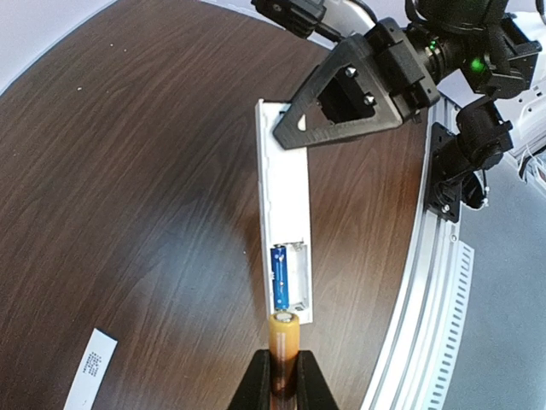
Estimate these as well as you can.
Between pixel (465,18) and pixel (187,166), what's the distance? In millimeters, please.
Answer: roughly 321 mm
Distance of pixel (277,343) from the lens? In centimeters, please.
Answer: The camera is 8.5 cm from pixel (277,343).
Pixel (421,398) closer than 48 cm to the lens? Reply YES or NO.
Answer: YES.
